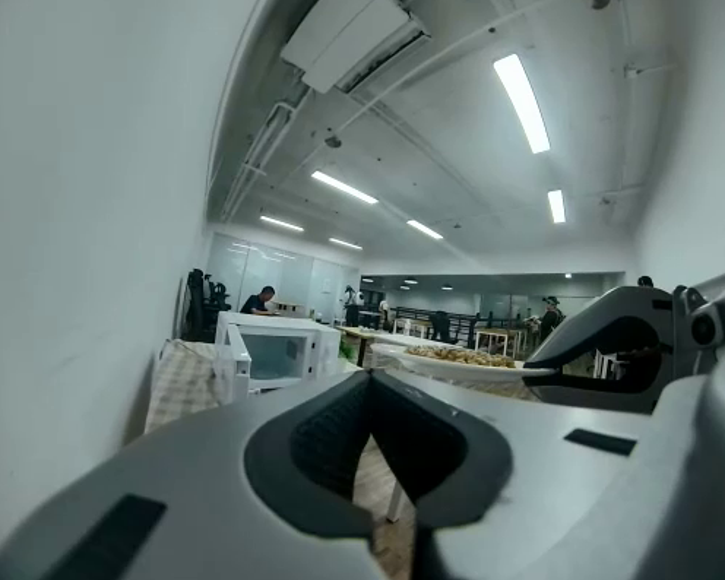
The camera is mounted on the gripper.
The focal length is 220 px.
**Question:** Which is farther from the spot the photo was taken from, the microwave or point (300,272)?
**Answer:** point (300,272)

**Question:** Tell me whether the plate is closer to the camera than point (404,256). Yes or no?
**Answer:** yes

